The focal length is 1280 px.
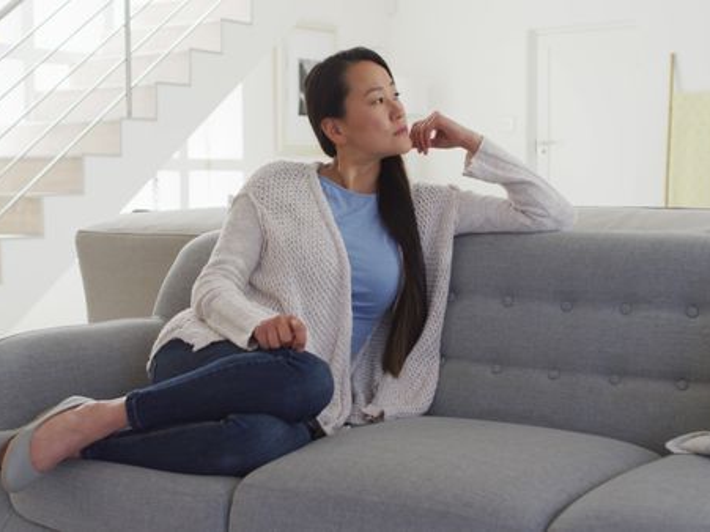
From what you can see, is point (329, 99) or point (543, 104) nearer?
point (329, 99)

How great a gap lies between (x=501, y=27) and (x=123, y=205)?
4.13 meters

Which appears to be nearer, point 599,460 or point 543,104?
point 599,460

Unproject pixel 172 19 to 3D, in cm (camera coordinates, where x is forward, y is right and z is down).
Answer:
(784, -112, -151)

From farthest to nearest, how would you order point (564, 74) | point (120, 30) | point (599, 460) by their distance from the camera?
1. point (564, 74)
2. point (120, 30)
3. point (599, 460)

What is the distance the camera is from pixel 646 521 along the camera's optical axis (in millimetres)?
1798

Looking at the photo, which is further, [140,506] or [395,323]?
[395,323]

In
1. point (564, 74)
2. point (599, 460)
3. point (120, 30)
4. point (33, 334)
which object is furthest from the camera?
point (564, 74)

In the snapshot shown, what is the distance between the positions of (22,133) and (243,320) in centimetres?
500

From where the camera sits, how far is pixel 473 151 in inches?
107

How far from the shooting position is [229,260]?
103 inches

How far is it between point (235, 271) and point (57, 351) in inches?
15.3

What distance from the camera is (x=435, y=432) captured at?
2335 millimetres

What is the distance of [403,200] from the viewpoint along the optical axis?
8.82 feet

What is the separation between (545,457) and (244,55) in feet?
17.7

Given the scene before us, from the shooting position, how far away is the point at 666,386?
7.88 ft

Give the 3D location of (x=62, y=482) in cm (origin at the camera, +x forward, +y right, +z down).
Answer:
(234, -54, 40)

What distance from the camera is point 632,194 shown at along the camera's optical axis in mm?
8974

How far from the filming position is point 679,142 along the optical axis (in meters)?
8.51

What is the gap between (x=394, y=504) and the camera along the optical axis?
1997mm

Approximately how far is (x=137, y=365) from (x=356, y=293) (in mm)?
507

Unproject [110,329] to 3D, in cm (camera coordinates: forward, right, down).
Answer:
(271, -52, 13)

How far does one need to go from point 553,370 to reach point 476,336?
0.19 metres
